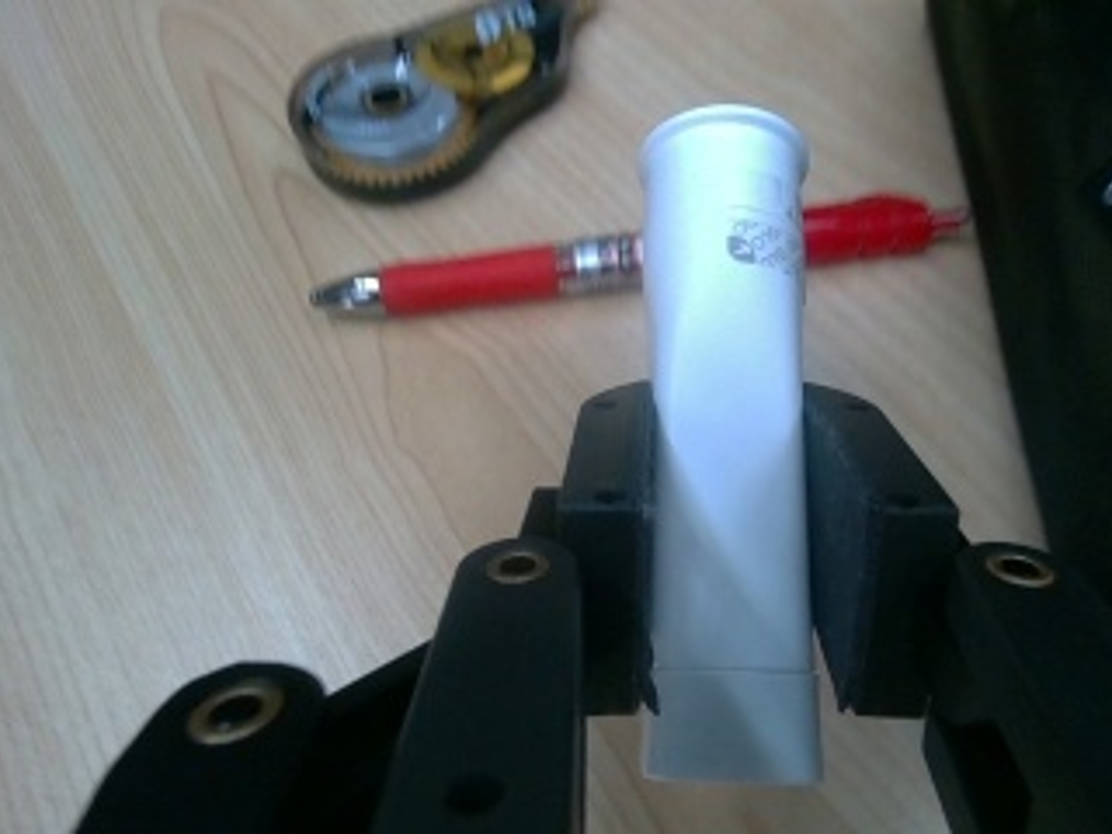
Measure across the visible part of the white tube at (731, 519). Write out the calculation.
True span ≈ 9.4 cm
Edge pixels: (731, 105), (731, 780)
Apparent span = 780 - 105 = 675 px
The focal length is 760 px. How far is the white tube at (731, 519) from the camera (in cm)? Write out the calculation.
Distance = focal length · true span / apparent span = 760 · 9.4 / 675 = 10.6 cm
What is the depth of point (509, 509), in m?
0.147
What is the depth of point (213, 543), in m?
0.144
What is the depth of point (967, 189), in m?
0.189
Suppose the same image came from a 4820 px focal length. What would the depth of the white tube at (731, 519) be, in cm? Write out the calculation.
Distance = focal length · true span / apparent span = 4820 · 9.4 / 675 = 67.1 cm
